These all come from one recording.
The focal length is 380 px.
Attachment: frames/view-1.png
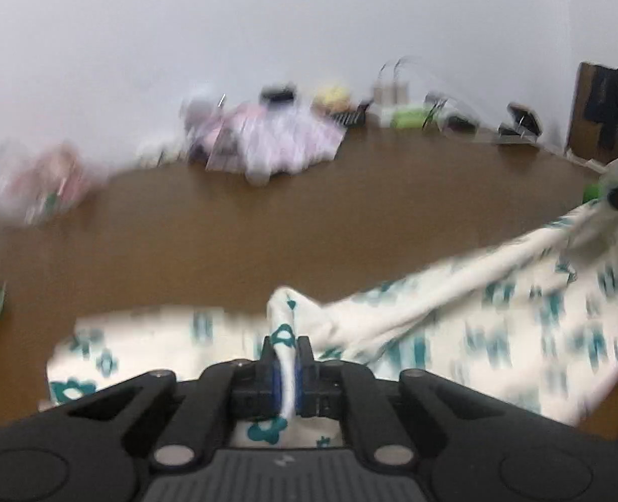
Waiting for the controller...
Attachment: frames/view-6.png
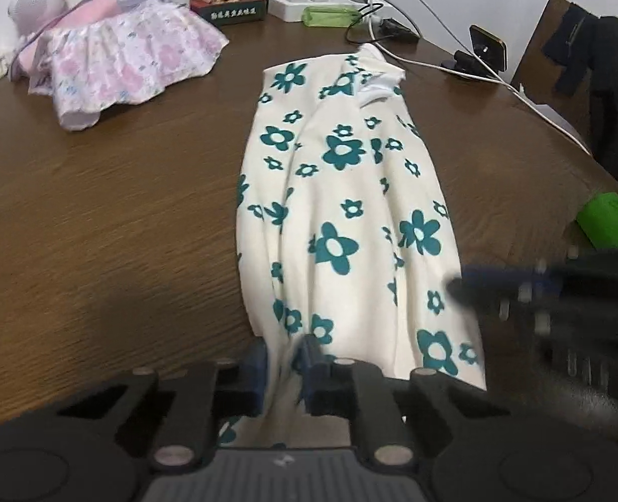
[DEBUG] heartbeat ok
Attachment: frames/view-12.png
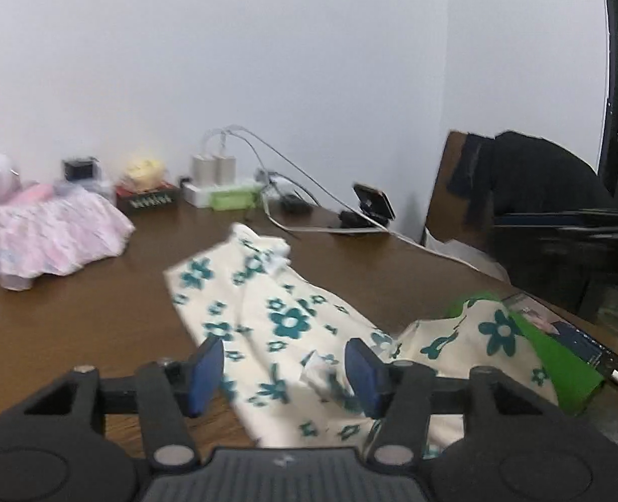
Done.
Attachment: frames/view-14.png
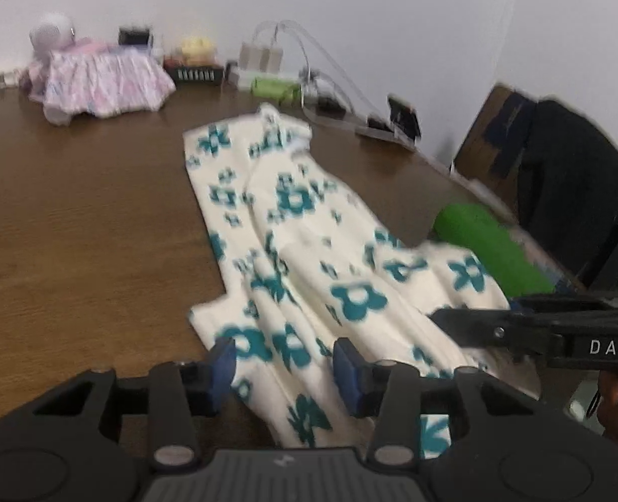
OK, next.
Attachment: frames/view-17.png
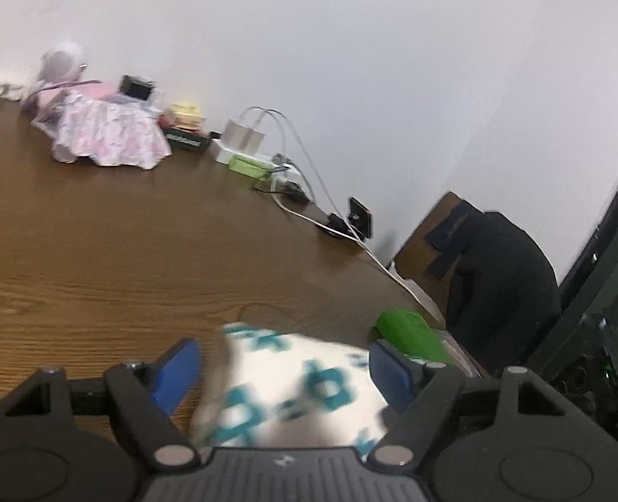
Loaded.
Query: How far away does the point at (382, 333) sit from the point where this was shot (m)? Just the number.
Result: 0.430
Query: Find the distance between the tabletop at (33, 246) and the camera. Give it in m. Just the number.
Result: 0.244
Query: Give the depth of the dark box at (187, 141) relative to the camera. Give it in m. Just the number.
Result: 0.675
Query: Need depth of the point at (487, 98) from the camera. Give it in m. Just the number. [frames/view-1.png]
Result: 0.939
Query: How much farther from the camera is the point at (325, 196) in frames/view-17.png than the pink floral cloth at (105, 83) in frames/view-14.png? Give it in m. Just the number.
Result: 0.690
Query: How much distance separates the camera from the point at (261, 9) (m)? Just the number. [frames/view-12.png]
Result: 0.682
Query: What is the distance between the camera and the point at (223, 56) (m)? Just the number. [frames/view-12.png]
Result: 0.675
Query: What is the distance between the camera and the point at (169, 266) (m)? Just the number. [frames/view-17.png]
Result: 0.332
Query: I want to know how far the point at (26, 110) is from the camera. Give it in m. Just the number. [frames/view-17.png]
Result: 0.456
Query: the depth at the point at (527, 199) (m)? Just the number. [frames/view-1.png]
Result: 0.415
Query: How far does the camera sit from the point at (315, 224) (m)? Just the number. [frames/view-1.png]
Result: 0.400
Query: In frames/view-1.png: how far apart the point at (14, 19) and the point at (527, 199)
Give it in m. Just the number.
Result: 0.971
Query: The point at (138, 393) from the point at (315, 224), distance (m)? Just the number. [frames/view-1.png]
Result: 0.329
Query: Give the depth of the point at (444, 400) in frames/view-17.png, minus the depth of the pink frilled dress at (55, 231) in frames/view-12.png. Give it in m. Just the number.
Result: -0.276
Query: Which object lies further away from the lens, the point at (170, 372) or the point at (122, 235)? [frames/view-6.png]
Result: point at (122, 235)
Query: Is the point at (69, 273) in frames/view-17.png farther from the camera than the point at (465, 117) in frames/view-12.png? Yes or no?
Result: No
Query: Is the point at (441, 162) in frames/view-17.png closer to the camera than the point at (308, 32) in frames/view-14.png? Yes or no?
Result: No
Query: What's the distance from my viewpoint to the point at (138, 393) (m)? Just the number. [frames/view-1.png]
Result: 0.081
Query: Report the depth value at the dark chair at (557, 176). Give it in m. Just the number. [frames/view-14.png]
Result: 0.664
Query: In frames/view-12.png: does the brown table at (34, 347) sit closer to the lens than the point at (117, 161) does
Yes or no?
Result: Yes
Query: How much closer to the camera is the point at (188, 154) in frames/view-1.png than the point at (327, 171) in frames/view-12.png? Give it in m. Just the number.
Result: 0.291
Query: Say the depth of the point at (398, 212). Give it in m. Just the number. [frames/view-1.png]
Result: 0.409
